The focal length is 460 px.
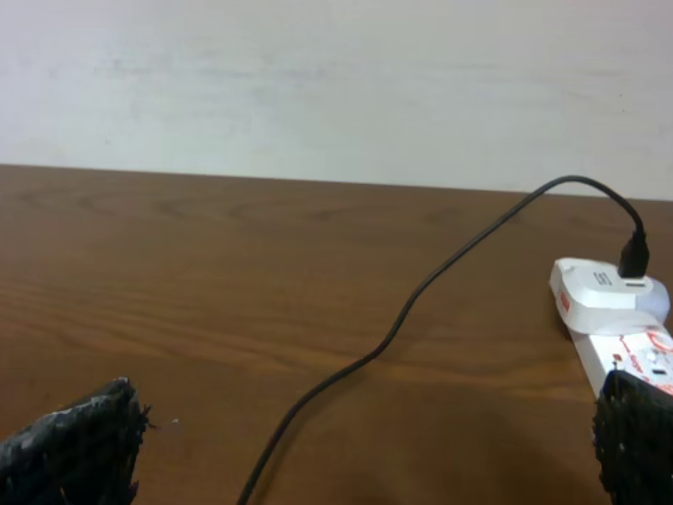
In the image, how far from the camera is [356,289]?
414 mm

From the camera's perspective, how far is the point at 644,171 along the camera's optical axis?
1.802ft

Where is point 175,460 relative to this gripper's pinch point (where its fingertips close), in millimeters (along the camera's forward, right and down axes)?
(178, -99, 89)

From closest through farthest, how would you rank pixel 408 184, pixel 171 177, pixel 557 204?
1. pixel 557 204
2. pixel 408 184
3. pixel 171 177

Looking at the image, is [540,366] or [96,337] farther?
[96,337]

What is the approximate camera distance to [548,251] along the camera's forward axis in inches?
18.04

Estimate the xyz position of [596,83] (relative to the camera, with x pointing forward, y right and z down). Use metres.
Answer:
(0.510, 0.303, -0.197)

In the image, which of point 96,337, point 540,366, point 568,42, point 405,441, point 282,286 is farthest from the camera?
point 568,42

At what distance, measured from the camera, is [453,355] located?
13.32 inches

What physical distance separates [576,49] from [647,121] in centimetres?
12.5

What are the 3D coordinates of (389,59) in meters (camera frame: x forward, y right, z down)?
(0.537, 0.063, -0.230)

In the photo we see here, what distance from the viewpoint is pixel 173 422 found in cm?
29.7

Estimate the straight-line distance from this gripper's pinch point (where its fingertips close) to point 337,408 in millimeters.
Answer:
217

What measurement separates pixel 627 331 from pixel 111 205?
57.1 cm

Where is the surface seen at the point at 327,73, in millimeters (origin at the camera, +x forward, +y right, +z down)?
(558, -11, -220)

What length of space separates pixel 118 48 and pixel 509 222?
53.5 centimetres

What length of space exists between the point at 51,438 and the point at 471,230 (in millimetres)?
475

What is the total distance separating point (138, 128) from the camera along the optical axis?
2.104 feet

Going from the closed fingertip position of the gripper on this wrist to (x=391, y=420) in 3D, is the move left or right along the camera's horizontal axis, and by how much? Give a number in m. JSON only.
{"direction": "right", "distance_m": 0.031}

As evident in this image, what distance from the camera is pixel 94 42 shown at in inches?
23.30

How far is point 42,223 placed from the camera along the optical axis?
54.7 centimetres

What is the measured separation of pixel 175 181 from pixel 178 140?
2.21 inches

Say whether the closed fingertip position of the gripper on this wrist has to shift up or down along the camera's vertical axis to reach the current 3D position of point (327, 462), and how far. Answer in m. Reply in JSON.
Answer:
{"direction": "down", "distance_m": 0.089}

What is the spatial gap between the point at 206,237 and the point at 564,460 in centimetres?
39.4

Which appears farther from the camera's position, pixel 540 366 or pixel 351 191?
pixel 351 191

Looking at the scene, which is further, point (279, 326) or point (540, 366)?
point (279, 326)

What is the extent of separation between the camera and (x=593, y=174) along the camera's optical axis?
1.845 ft
